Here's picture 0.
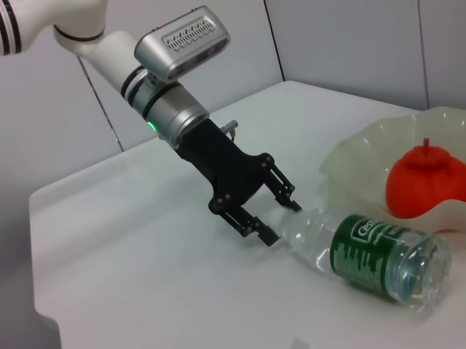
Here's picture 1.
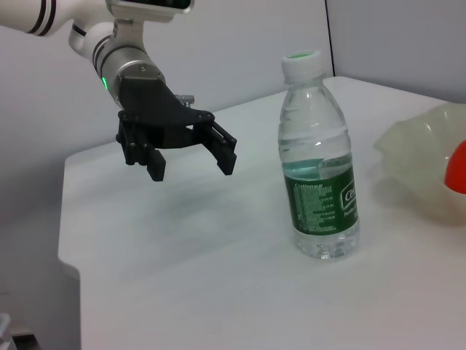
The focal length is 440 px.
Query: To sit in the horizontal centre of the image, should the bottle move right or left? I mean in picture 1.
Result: left
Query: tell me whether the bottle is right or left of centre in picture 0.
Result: right
